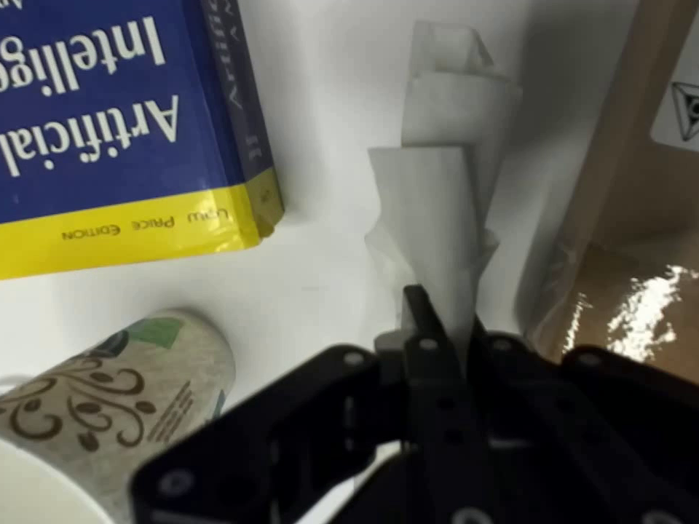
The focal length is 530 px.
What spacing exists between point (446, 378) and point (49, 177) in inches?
6.94

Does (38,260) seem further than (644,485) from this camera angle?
Yes

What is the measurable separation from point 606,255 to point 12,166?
22.1 cm

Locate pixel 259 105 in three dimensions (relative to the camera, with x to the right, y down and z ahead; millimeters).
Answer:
(-38, -66, 222)

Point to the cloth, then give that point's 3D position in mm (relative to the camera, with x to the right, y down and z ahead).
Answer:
(433, 196), at (24, -18, 152)

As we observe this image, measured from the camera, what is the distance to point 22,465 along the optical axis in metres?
0.165

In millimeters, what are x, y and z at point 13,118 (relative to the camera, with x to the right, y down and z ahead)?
(-127, -54, 198)

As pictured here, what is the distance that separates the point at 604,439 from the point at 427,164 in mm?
87

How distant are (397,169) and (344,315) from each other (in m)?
0.110

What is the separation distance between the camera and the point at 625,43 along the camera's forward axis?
0.625ft

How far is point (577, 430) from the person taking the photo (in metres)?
0.092

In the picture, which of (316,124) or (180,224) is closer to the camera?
(180,224)

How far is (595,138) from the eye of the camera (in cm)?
19.9

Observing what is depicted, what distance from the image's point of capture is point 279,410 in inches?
4.01

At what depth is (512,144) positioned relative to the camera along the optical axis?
211mm

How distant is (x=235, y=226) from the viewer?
0.197 metres

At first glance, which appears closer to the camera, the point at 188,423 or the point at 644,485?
the point at 644,485

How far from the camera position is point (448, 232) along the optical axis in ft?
0.498
